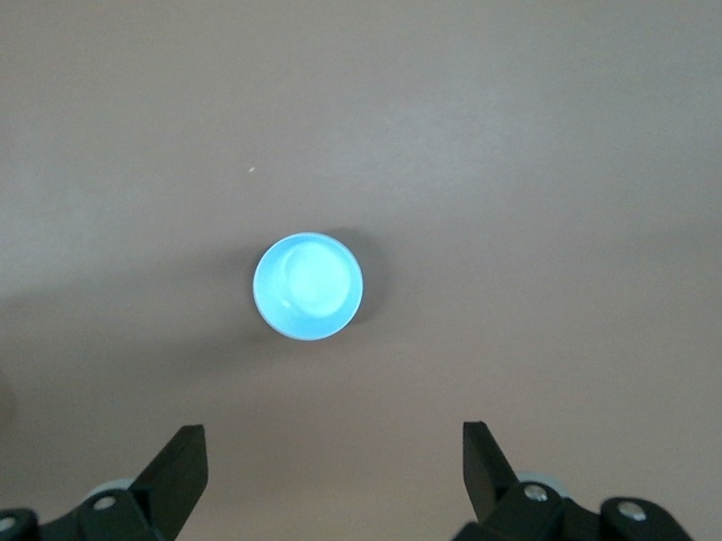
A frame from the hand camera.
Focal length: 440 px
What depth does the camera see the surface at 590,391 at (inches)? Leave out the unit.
22
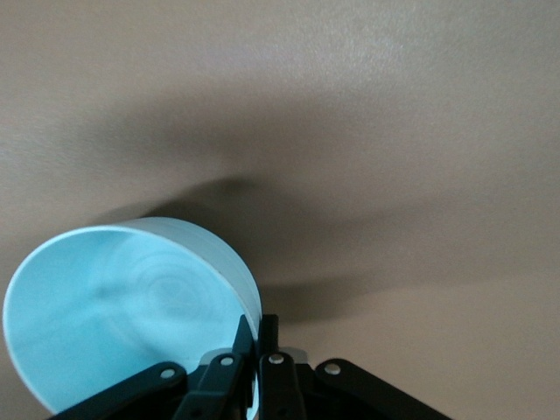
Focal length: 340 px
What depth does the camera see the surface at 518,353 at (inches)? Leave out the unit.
8
